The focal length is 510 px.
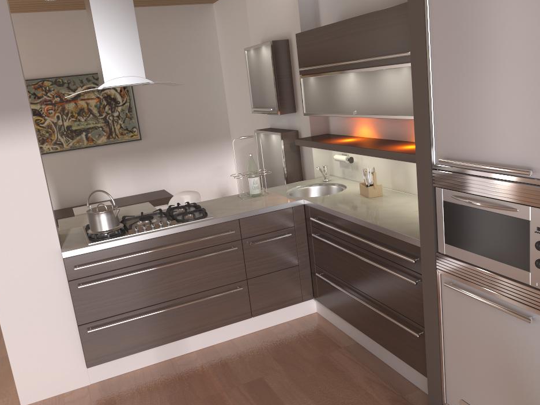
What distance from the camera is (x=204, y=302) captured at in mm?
3398

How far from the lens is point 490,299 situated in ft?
6.81

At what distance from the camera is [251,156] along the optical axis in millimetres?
3764

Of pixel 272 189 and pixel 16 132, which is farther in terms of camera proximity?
pixel 272 189

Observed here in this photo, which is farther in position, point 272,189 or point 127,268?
point 272,189

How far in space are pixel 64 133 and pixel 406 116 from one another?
4.18 meters

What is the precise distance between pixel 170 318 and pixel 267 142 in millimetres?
1931

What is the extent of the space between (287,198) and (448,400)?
1.71 meters

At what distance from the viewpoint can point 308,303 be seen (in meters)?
3.82

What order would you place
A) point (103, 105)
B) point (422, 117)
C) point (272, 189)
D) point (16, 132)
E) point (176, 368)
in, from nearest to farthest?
point (422, 117), point (16, 132), point (176, 368), point (272, 189), point (103, 105)

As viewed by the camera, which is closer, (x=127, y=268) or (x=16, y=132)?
(x=16, y=132)

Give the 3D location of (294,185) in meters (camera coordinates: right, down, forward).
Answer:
(0.20, -0.13, 4.05)

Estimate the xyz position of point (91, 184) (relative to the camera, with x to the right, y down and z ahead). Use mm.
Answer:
(-2042, -205, 5871)

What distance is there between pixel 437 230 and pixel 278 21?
8.79 ft

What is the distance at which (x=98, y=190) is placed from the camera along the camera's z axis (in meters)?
3.16

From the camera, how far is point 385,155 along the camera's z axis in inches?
119

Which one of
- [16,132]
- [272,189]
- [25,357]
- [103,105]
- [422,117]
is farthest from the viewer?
[103,105]

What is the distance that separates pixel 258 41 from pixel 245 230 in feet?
7.01

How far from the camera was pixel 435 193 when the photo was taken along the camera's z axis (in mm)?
2266

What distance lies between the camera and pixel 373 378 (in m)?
2.96

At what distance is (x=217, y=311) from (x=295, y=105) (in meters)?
1.86

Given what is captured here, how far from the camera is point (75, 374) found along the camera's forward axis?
322cm

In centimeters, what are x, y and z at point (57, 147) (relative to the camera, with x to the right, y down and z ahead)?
(-234, -60, 565)
